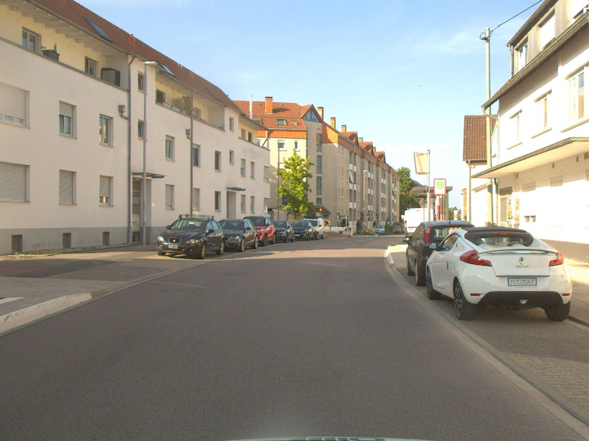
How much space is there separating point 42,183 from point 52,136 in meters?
1.97

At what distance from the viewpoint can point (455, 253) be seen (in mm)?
9759

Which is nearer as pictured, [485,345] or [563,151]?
[485,345]

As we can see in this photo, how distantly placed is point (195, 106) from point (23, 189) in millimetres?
20149

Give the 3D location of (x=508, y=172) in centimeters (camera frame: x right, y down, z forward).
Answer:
(905, -193, 2496)

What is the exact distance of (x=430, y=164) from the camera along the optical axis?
65.0 ft

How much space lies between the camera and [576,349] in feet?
23.2

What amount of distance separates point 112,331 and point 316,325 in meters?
2.80

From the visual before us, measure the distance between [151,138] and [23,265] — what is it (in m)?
16.6

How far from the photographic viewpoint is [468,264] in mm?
9016

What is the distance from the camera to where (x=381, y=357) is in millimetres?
6523

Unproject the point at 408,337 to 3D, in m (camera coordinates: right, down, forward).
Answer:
(1.47, 1.44, 7.68)

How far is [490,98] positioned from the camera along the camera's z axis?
26.0m

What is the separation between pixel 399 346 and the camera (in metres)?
7.17

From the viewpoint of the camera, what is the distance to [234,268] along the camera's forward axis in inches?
698

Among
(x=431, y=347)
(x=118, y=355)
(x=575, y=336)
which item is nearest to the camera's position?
(x=118, y=355)

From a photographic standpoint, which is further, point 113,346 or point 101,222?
point 101,222

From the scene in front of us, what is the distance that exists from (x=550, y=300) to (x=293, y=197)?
64.0m

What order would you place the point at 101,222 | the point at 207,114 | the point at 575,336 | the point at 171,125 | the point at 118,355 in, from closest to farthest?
the point at 118,355
the point at 575,336
the point at 101,222
the point at 171,125
the point at 207,114

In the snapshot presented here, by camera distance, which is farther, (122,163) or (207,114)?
(207,114)

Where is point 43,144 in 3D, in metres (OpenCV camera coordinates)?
(-10.04, -2.92, 23.95)

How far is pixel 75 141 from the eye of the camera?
26.0 metres

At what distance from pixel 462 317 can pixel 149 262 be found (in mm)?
12421
